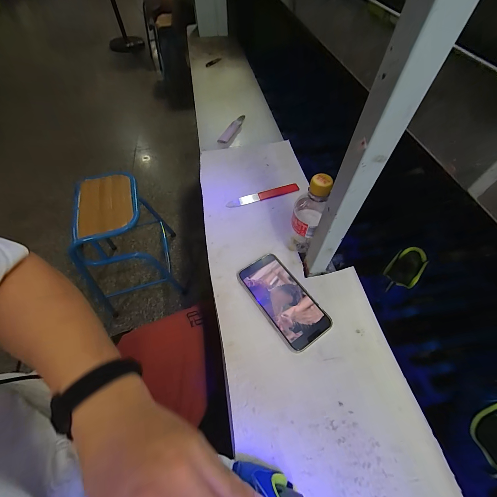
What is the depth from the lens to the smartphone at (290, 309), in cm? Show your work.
Edges: (253, 262), (316, 339)
Actual size across the line of sight ~ 16.8 cm
Size in the image = sqrt((316 - 253)**2 + (339 - 262)**2) = 99 px
Focal length ~ 240 px
Distance = focal length * actual size / size in the image = 240 * 16.8 / 99 = 40.7 cm
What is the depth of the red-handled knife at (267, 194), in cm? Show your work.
Edges: (226, 205), (298, 186)
Actual size across the line of sight ~ 16.4 cm
Size in the image = sqrt((298 - 226)**2 + (205 - 186)**2) = 74 px
Distance = focal length * actual size / size in the image = 240 * 16.4 / 74 = 53.2 cm
